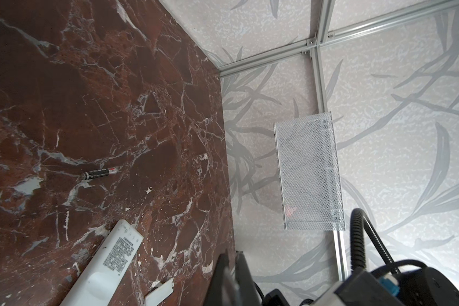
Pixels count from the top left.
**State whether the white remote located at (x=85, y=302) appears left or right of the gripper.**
left

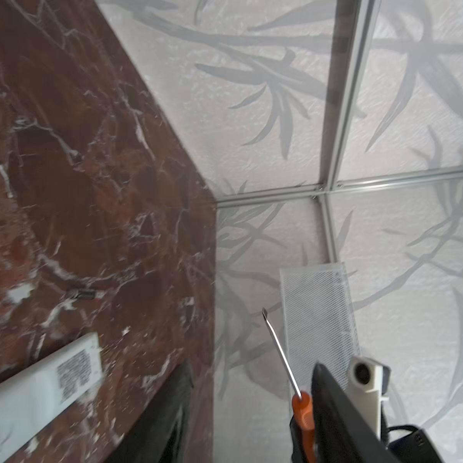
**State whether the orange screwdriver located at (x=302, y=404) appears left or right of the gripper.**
right

